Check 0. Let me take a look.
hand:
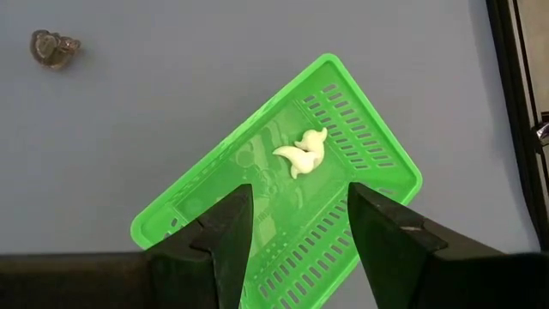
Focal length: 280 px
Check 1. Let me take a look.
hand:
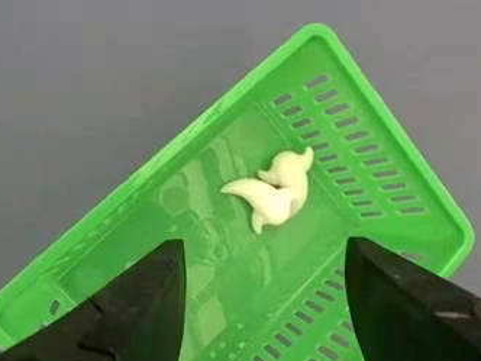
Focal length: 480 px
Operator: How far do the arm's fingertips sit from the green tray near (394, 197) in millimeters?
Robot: 114
